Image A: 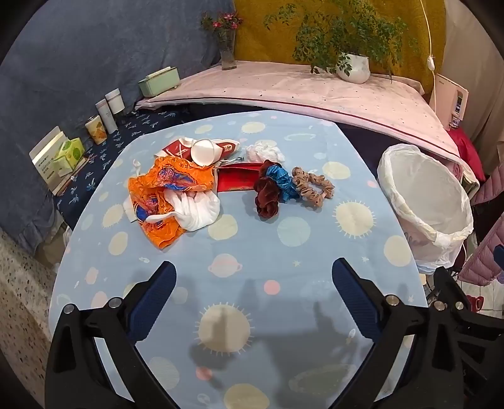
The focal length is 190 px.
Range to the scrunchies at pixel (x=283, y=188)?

0.277 m

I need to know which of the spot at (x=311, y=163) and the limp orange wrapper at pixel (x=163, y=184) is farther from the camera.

the spot at (x=311, y=163)

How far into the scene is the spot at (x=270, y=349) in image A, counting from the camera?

0.163 m

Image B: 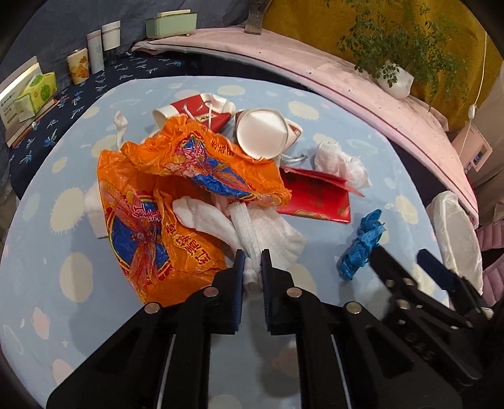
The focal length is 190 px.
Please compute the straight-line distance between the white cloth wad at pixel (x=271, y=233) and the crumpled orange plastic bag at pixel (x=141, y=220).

0.103 m

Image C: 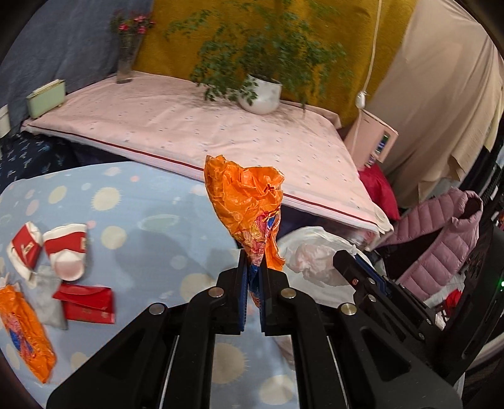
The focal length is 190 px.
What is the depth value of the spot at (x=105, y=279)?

0.199 m

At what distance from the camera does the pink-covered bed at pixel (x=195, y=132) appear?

0.461 m

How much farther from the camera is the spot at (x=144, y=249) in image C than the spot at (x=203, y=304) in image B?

0.187 m

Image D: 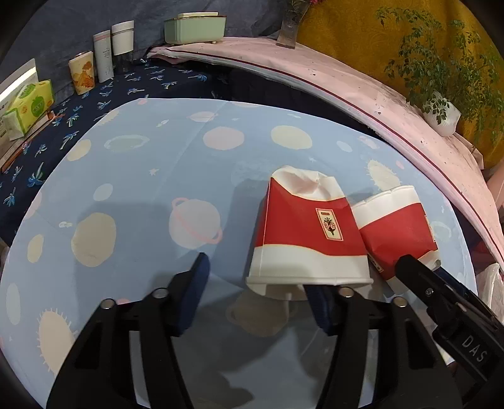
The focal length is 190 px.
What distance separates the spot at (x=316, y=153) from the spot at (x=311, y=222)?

0.126 m

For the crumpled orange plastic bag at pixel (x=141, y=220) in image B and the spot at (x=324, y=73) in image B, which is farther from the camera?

the spot at (x=324, y=73) in image B

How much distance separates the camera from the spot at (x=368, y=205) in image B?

0.213 m

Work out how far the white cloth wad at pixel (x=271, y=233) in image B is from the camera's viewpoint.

0.148 m

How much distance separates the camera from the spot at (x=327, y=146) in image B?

0.214 m

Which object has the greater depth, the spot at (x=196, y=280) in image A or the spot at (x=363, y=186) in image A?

the spot at (x=363, y=186) in image A

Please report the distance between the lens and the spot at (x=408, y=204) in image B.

0.231 m

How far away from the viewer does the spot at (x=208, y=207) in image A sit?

0.285 m

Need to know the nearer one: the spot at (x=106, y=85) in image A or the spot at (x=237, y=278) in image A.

the spot at (x=237, y=278) in image A

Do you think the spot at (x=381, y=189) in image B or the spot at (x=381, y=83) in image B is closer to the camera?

the spot at (x=381, y=189) in image B

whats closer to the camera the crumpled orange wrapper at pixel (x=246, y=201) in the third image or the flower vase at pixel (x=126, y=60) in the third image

the crumpled orange wrapper

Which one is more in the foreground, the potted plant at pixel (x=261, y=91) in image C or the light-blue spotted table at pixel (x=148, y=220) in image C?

the light-blue spotted table

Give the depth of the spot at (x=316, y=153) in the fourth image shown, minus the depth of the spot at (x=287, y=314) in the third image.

0.140 m

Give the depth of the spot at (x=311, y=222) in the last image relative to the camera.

0.110 m

